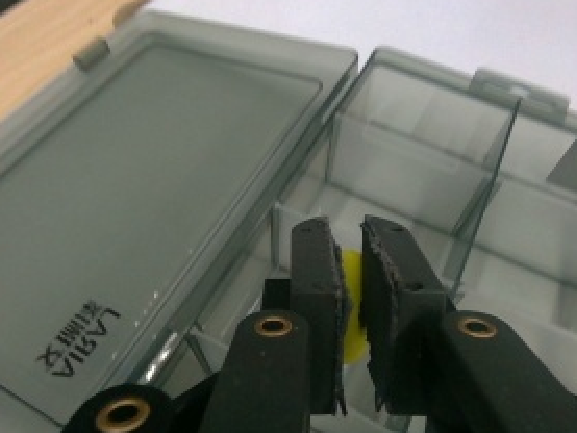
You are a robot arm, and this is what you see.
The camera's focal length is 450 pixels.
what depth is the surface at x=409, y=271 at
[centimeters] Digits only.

8.3

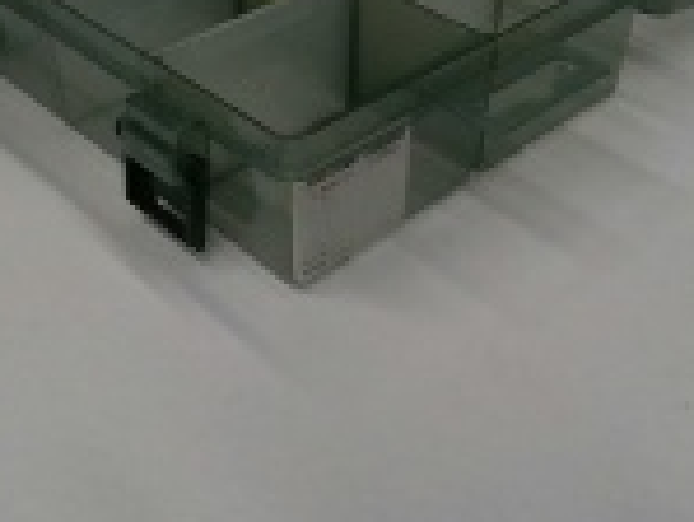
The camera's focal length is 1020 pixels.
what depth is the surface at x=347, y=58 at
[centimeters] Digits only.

27.3

